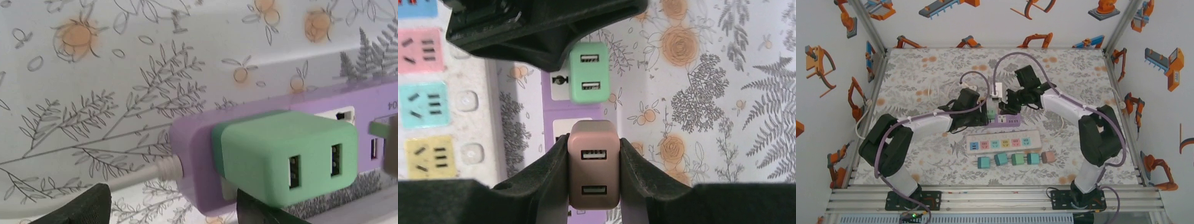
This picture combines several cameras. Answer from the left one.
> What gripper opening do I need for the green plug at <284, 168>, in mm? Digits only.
54
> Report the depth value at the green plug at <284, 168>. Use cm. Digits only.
10.2
